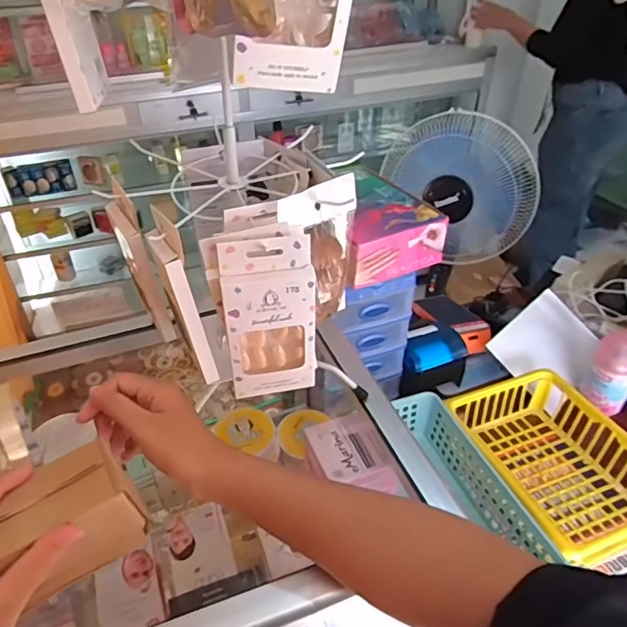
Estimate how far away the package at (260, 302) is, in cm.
39.3
